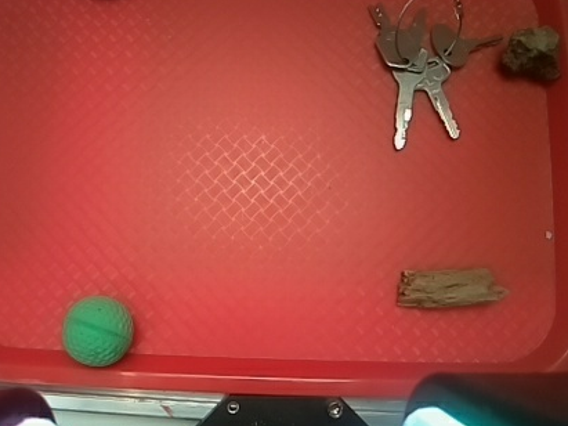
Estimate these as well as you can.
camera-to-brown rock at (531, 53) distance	0.30m.
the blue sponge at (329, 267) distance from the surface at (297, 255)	Not in frame.
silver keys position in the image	(422, 61)
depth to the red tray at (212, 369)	0.26m.
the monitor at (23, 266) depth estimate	Not in the image.
